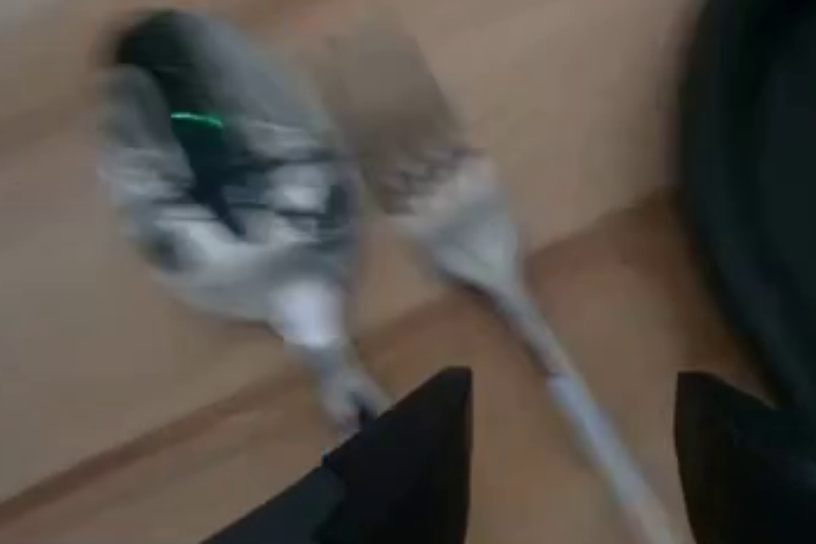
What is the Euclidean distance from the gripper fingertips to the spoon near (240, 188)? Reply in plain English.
My estimate: 2.9 inches.
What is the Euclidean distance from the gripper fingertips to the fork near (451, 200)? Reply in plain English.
My estimate: 2.5 inches.
